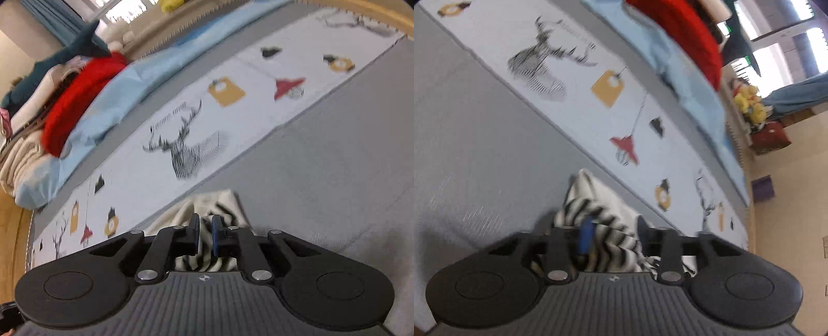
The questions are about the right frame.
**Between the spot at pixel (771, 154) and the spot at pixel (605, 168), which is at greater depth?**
The spot at pixel (771, 154)

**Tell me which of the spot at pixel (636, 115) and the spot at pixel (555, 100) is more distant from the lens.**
The spot at pixel (636, 115)

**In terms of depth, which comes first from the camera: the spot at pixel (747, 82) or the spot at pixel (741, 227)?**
The spot at pixel (741, 227)

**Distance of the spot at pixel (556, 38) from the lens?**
11.7 inches

